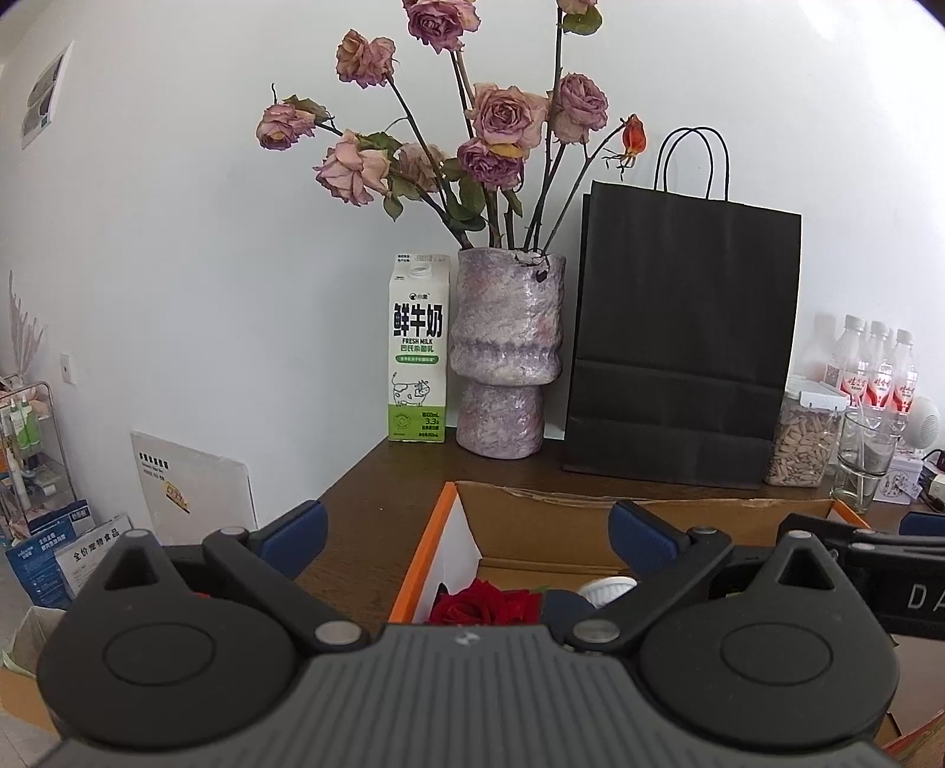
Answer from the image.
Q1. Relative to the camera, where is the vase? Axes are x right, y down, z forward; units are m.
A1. [0.041, -0.068, 0.468]

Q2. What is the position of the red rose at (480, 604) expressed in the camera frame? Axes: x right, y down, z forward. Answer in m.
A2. [0.005, 0.091, 0.177]

